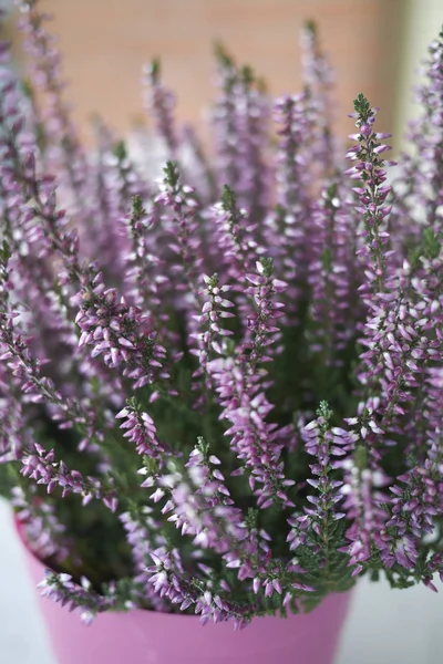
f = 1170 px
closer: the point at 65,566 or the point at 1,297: point at 1,297
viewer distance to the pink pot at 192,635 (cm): 45.1
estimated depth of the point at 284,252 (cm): 45.9
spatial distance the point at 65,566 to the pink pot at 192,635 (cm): 6.6
